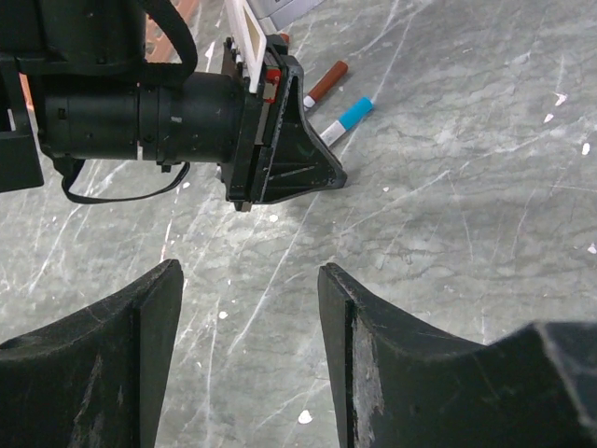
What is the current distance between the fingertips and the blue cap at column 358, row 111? Around 23.5 centimetres.
